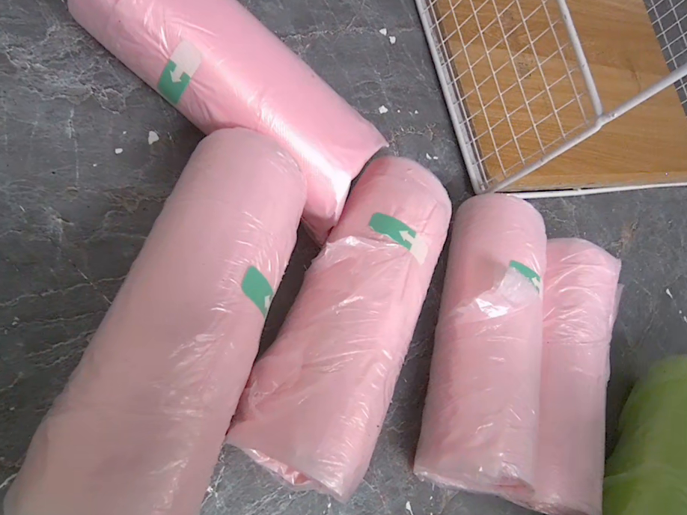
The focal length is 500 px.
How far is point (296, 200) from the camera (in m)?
0.20
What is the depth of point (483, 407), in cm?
21.3
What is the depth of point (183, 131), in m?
0.23
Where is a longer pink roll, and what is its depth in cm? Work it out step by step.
Location: (325, 376)
Opposite edges: (294, 301), (408, 344)
Size in the image = sqrt((408 - 294)**2 + (344 - 301)**2) = 122 px
Actual size ~ 4.7 cm
Depth = focal length * actual size / size in the image = 500 * 4.7 / 122 = 19.3 cm
